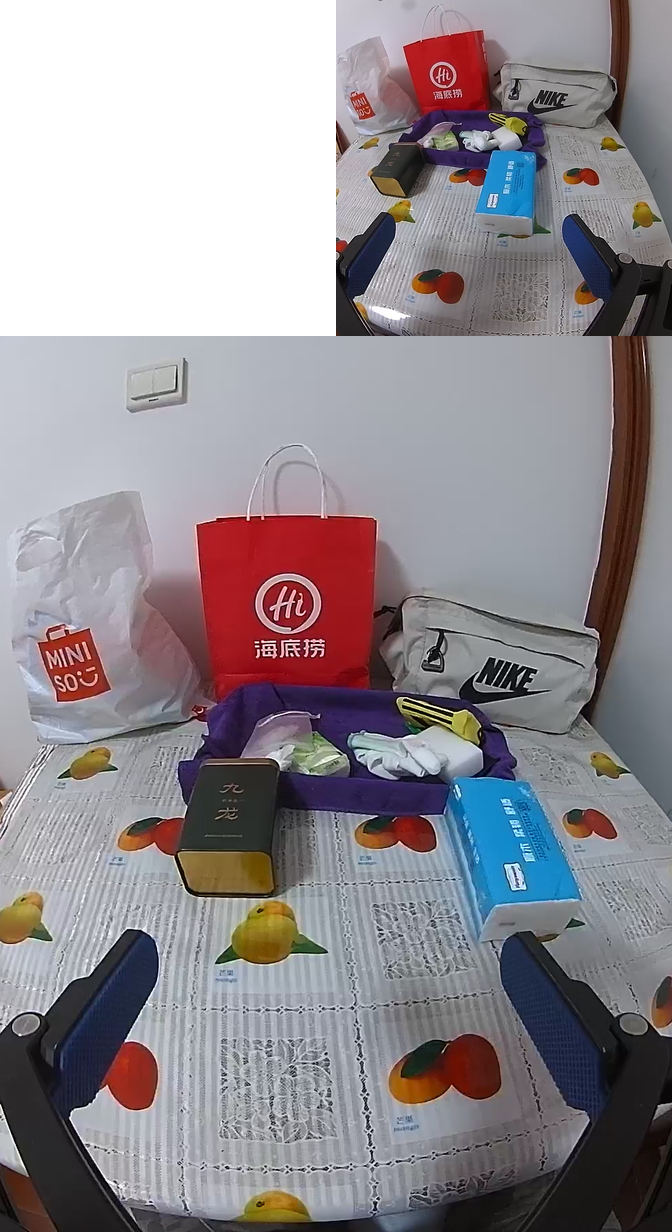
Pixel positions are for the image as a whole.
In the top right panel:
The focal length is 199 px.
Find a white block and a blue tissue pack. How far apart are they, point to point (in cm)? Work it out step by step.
White block: at (506, 138), depth: about 45.1 cm
Blue tissue pack: at (506, 190), depth: about 30.9 cm
Difference in the image plane: about 9.8 cm
Depth difference = 45.1 - 30.9 = 14.2 cm
Distance = sqrt(difference in the image plane^2 + depth difference^2) = sqrt(9.8^2 + 14.2^2) = 17.3 cm
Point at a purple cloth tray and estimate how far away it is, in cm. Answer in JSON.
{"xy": [472, 159], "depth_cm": 43.9}
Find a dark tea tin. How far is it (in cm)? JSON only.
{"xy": [399, 169], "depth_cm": 38.6}
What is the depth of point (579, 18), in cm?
49.5
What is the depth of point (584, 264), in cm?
7.9
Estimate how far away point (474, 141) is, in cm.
44.8
